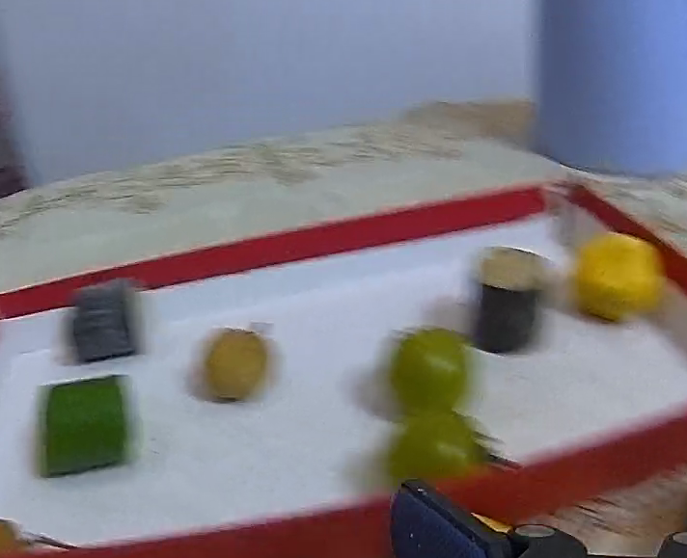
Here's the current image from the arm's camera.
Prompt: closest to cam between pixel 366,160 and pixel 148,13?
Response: Pixel 366,160

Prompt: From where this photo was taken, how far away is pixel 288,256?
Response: 36.6 cm

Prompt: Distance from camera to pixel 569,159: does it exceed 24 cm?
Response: Yes

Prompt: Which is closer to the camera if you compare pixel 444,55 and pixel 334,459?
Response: Pixel 334,459

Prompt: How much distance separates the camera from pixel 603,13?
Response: 47.8 cm

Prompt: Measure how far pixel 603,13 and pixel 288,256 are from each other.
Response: 30.7 cm

